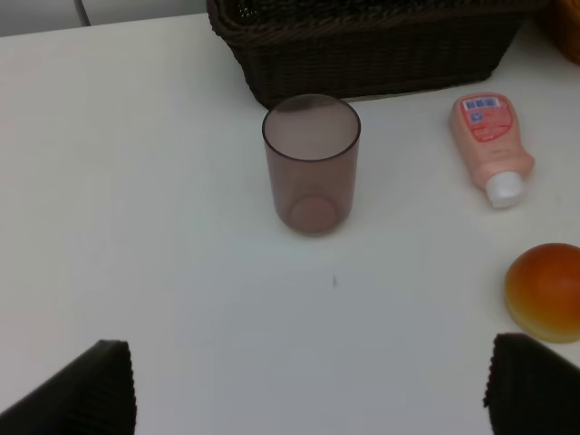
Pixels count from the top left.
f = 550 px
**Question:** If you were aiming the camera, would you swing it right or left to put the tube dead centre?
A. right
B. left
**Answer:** A

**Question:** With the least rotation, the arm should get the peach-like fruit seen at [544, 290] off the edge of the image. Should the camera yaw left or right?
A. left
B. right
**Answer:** A

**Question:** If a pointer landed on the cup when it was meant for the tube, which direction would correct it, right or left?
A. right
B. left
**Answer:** A

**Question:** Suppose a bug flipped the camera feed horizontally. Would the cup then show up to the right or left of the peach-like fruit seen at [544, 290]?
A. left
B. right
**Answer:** B

